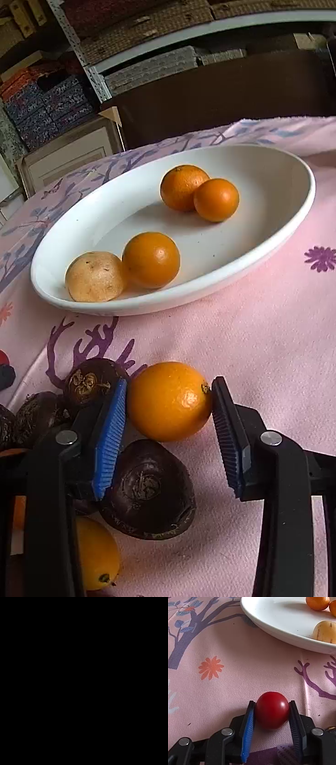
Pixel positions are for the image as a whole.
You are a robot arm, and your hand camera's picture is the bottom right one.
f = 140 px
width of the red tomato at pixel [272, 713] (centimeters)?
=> 2.7 cm
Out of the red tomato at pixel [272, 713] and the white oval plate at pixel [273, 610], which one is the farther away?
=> the white oval plate
